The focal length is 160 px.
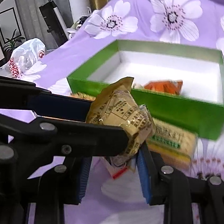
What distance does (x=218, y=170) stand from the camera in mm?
174

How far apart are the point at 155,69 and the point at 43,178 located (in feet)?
1.231

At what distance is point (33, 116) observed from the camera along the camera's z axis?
315 millimetres

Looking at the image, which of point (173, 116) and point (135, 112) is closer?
point (135, 112)

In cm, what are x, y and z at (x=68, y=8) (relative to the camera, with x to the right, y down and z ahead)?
(-43.1, -98.9, 129.3)

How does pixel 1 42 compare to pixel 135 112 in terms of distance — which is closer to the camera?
pixel 135 112

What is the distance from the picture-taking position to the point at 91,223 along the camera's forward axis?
15.5 centimetres

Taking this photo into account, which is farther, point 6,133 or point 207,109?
point 207,109

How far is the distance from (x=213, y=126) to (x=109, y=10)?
2.312 feet

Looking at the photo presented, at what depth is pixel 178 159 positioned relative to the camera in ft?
0.608

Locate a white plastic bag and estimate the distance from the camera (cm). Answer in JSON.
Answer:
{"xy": [24, 57], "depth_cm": 77.5}

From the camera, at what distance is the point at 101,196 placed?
0.596ft

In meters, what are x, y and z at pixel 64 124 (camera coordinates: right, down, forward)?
(-0.022, 0.006, 0.074)

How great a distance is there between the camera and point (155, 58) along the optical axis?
378mm

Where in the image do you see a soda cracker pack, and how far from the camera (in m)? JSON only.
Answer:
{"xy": [170, 141], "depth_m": 0.205}

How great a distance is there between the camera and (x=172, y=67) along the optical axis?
37.1 centimetres

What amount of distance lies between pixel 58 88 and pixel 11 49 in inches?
84.79

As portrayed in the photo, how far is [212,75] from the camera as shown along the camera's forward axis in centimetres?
32.6

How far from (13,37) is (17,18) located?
1.023ft
